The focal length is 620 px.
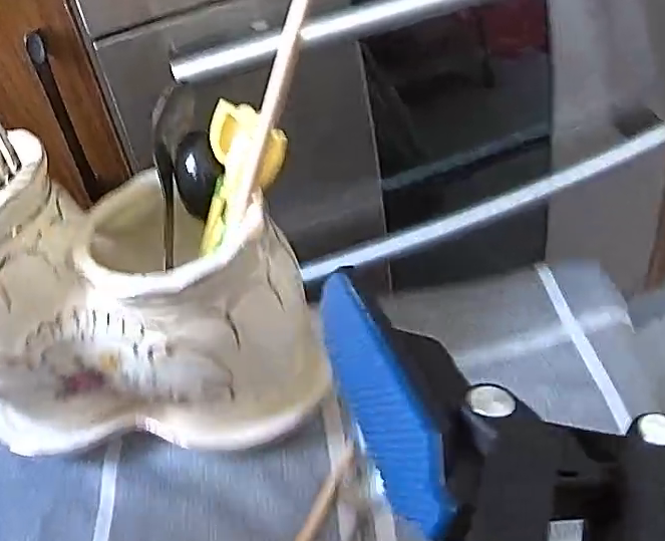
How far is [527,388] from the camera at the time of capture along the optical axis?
29.4 centimetres

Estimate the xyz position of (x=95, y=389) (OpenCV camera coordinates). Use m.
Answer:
(-0.102, 0.057, 0.260)

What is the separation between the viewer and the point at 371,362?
0.102 metres

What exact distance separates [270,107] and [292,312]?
8.8 cm

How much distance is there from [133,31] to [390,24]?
0.189 metres

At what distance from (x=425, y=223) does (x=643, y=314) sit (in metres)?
0.522

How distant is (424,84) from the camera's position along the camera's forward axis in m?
0.511

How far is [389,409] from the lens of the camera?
94mm

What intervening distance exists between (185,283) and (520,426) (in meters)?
0.157

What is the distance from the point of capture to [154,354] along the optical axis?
9.15 inches

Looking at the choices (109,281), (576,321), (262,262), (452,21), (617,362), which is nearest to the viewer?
(109,281)

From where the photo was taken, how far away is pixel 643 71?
585mm

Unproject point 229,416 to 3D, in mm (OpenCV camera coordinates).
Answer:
(-43, 65, 269)

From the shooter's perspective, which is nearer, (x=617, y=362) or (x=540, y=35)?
(x=617, y=362)

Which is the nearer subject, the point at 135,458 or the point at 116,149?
the point at 135,458

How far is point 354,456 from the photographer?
11.18 inches

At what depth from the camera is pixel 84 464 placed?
0.292 m

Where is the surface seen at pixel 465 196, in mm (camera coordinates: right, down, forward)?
(133, -67, 601)

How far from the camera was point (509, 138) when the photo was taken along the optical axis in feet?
1.892

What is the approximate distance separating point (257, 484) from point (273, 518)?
21mm

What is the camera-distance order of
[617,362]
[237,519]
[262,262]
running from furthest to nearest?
1. [617,362]
2. [237,519]
3. [262,262]

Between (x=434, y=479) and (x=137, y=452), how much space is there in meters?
0.254

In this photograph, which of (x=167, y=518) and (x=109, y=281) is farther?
(x=167, y=518)
